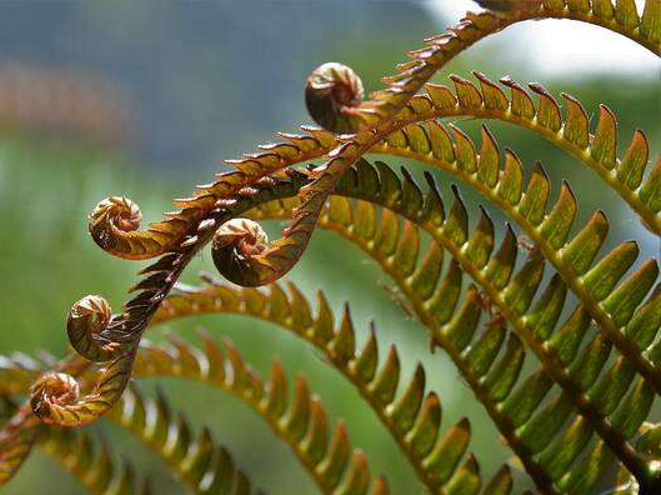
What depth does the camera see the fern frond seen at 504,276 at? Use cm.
About 26.3 cm
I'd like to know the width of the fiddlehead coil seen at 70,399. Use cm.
About 0.7 cm
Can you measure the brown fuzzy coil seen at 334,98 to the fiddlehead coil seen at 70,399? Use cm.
About 6.4 cm
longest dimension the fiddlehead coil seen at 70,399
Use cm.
About 1.5 cm
